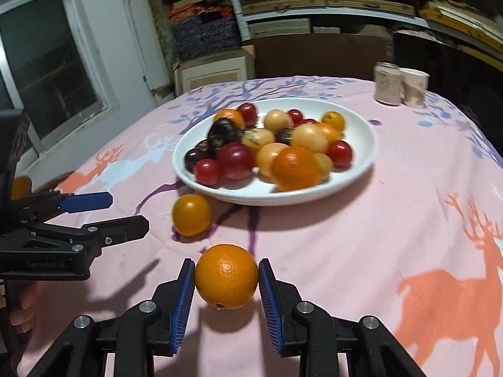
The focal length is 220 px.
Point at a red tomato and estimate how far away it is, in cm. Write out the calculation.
Location: (206, 169)
Edge pixels: (194, 172), (221, 172)
Size in pixels = 221 - 194 = 27 px
True size ≈ 2.9 cm
Depth = focal length * true size / size in pixels = 220 * 2.9 / 27 = 23.6 cm
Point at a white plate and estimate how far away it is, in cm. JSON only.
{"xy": [358, 127], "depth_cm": 24.5}
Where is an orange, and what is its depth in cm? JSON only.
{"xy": [226, 271], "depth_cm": 10.9}
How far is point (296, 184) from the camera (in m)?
0.181
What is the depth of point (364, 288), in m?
0.129
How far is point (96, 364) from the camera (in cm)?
5.3
